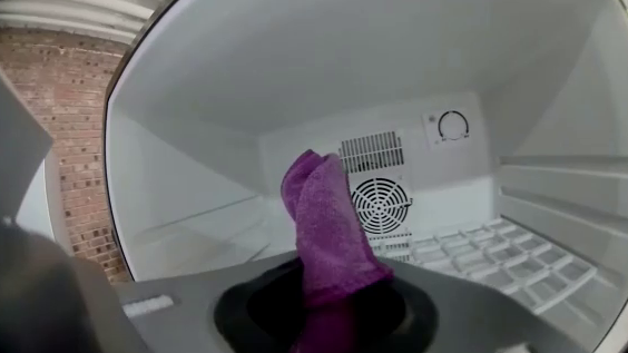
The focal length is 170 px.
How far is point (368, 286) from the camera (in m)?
0.073
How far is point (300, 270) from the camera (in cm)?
8.4
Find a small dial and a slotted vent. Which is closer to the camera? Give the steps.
Small dial: at (451, 125), depth ≈ 18.7 cm
Slotted vent: at (376, 150), depth ≈ 21.4 cm
Compare the depths: 18.7 < 21.4
Answer: small dial
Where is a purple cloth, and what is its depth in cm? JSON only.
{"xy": [335, 252], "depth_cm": 8.0}
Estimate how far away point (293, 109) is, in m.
0.182
